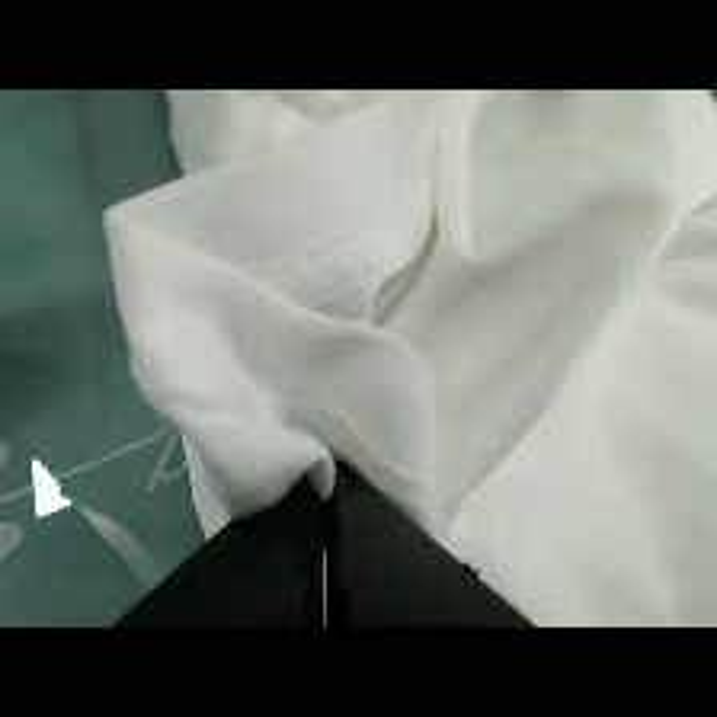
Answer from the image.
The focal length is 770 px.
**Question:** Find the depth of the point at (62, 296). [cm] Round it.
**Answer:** The camera sees the point at (62, 296) at a depth of 17cm.

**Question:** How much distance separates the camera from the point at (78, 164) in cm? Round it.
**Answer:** The distance between the lens and the point at (78, 164) is 16cm.

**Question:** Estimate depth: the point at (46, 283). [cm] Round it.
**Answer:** The distance from the camera to the point at (46, 283) is 16cm.

